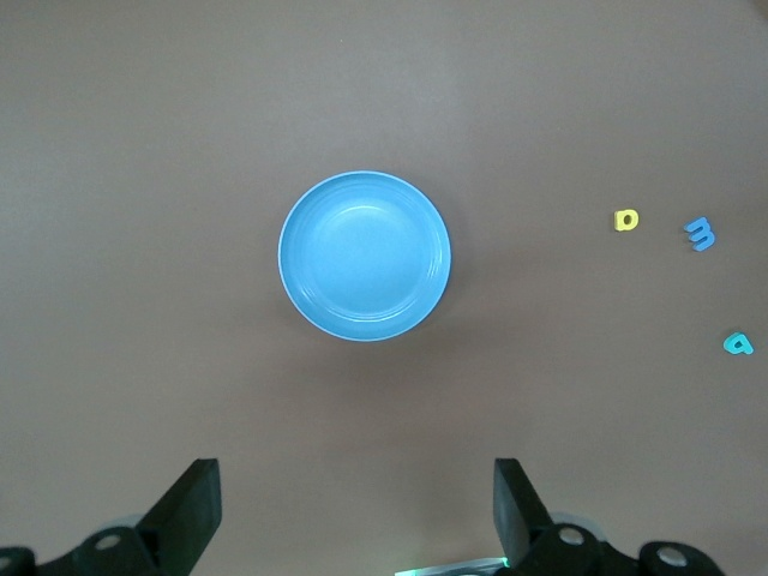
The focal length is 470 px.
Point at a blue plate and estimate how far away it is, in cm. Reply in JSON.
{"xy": [366, 255], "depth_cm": 54.7}
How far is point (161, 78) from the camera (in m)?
0.508
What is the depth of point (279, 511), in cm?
63.3
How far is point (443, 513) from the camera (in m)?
0.633
